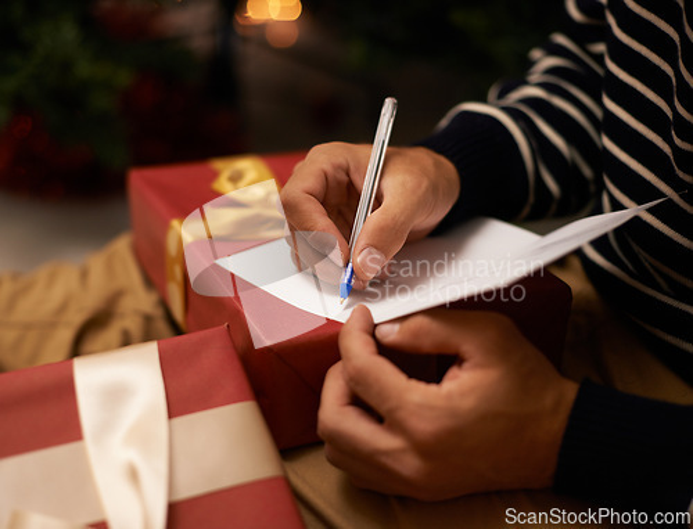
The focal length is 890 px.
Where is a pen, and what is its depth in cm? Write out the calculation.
Pixel: (367, 189)
Opposite edges: (340, 302), (392, 97)
Size in the image = √((392 - 340)² + (302 - 97)²) = 211 px
Actual size ≈ 12.4 cm
Distance from the camera = focal length × actual size / size in the image = 890 × 12.4 / 211 = 52.3 cm
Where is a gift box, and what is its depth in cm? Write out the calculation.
Pixel: (291, 331)
Opposite edges: (133, 236), (553, 360)
Size in the image = √((553 - 133)² + (360 - 236)²) = 438 px
Actual size ≈ 25.3 cm
Distance from the camera = focal length × actual size / size in the image = 890 × 25.3 / 438 = 51.4 cm
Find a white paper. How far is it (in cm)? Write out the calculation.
Pixel: (424, 266)
Opposite edges: (216, 262), (653, 204)
Size in the image = √((653 - 216)² + (262 - 204)²) = 441 px
Actual size ≈ 25.0 cm
Distance from the camera = focal length × actual size / size in the image = 890 × 25.0 / 441 = 50.5 cm
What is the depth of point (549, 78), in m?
0.70
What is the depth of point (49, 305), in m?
0.63
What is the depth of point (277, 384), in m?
0.48
